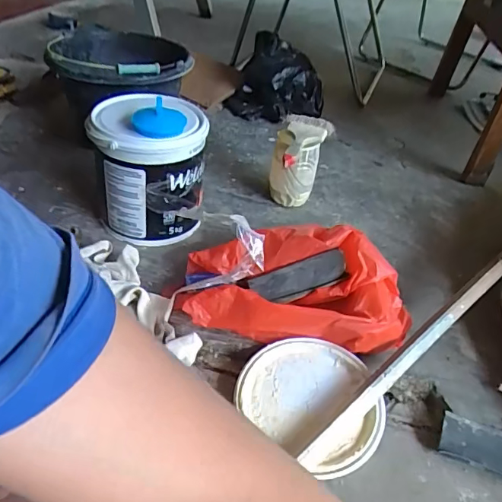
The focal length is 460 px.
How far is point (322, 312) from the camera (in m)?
0.595
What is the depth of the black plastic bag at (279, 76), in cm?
115.6
